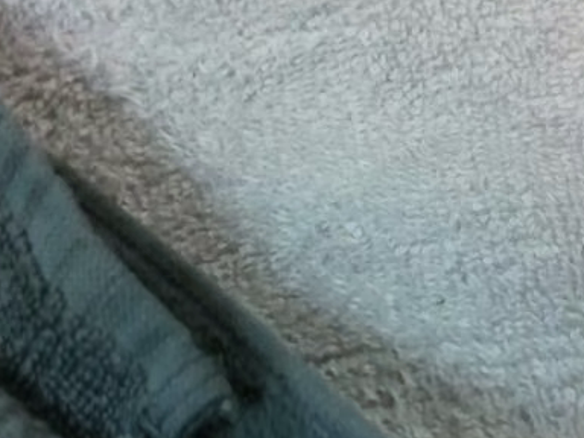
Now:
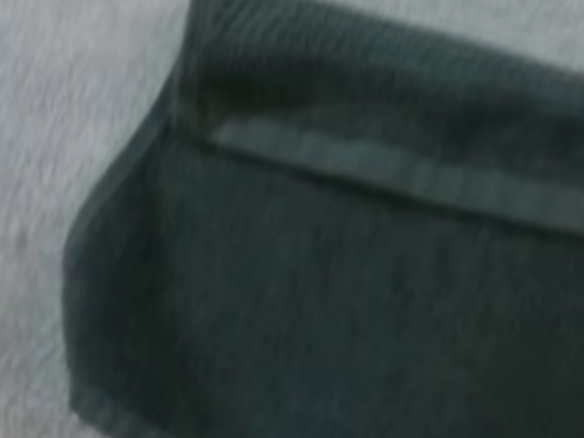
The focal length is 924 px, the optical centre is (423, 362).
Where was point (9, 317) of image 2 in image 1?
out of view
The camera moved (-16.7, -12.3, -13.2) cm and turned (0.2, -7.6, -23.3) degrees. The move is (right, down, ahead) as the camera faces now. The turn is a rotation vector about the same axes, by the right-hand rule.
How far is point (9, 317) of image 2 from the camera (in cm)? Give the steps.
In image 1: out of view, so can't triangulate
Estimated depth ≈ 39.7 cm
